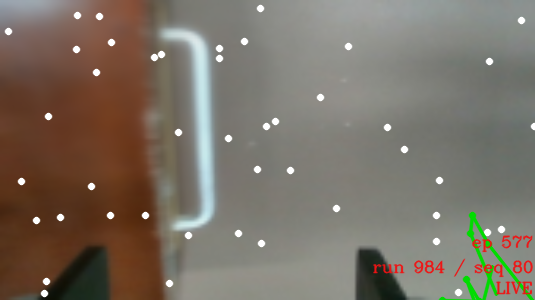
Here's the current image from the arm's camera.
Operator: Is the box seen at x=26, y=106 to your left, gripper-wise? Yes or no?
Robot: Yes.
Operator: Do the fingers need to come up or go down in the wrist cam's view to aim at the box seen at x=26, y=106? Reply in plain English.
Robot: For the jaws to point directly at the box seen at x=26, y=106, the camera frame direction is up.
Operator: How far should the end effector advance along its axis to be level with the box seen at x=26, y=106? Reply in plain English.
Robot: The fingertips would come level with the box seen at x=26, y=106 after a forward move of 10.9 cm.
